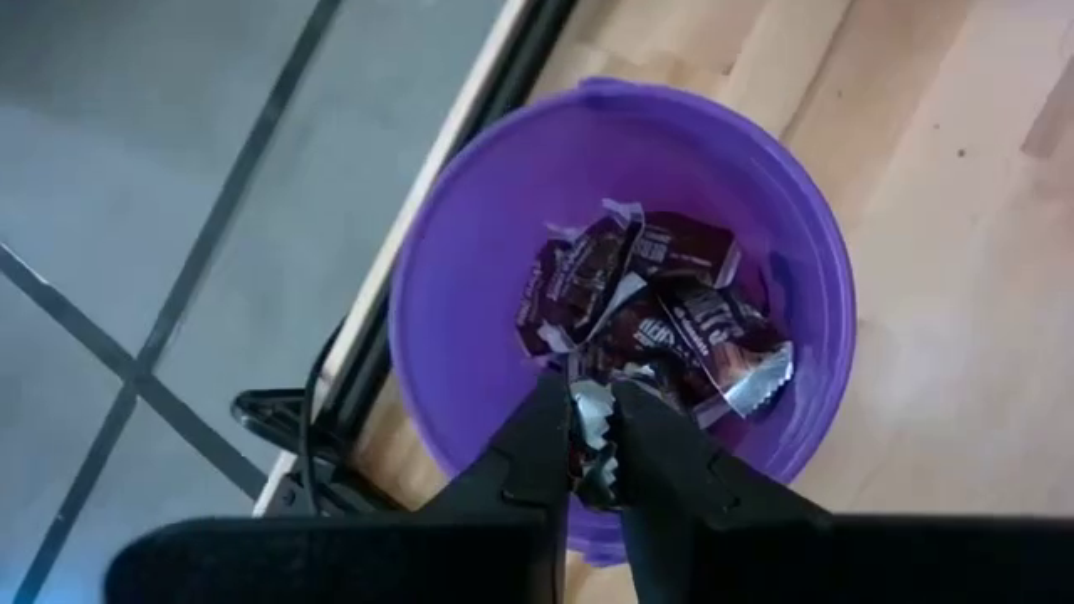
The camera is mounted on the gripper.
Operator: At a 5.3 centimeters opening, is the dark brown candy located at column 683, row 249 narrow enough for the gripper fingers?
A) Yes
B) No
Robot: A
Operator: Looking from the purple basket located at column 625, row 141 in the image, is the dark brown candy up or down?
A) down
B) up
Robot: A
